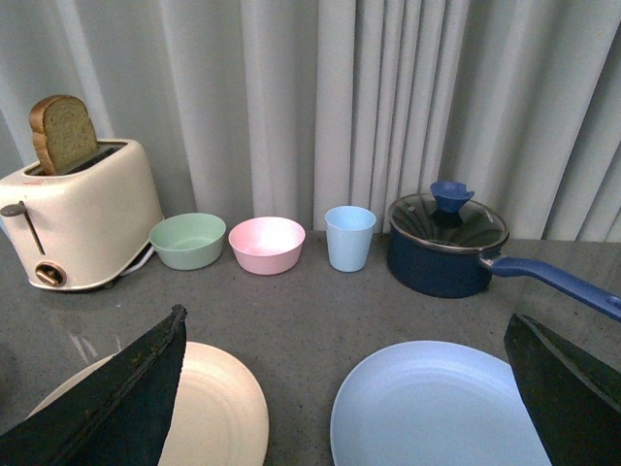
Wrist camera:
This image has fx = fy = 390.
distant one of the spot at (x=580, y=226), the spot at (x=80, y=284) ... the spot at (x=580, y=226)
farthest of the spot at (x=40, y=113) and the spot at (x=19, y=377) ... the spot at (x=40, y=113)
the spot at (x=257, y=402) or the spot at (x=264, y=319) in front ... the spot at (x=257, y=402)
